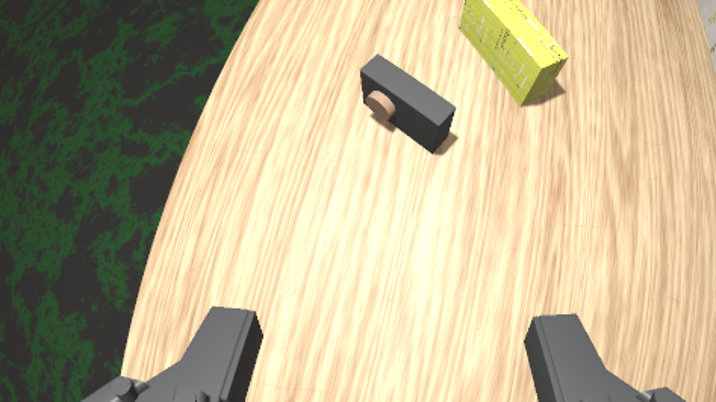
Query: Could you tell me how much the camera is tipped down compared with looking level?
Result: Approximately 72 deg
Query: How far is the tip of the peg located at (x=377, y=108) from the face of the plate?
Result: Approximately 0.8 centimetres
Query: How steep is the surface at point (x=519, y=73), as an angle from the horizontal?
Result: Approximately 90 deg
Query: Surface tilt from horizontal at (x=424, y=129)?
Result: Approximately 90 deg
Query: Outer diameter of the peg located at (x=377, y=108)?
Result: Approximately 2.5 centimetres
